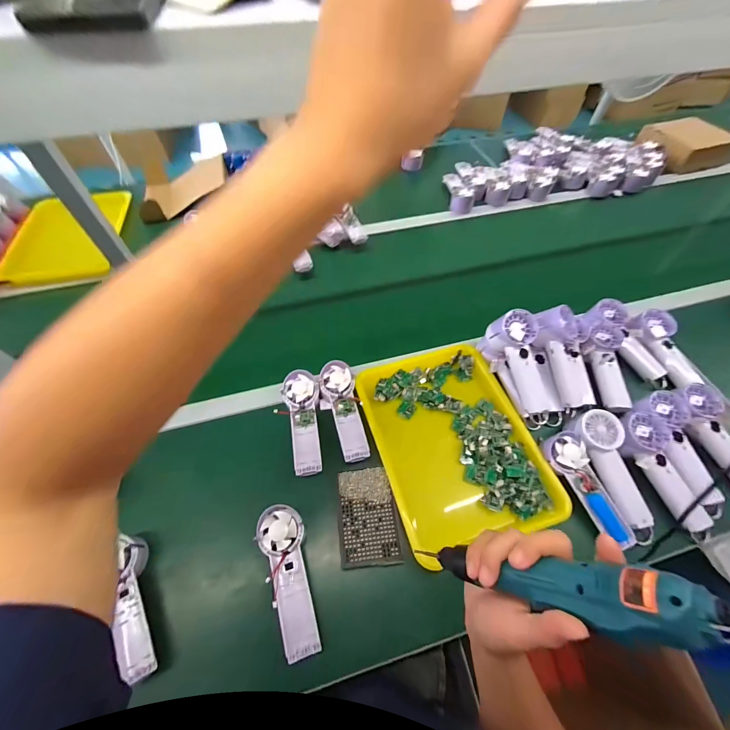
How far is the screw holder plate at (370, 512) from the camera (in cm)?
49.3
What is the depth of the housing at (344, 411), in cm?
56.5
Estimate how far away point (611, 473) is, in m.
0.49
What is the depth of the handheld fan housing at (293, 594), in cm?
43.6
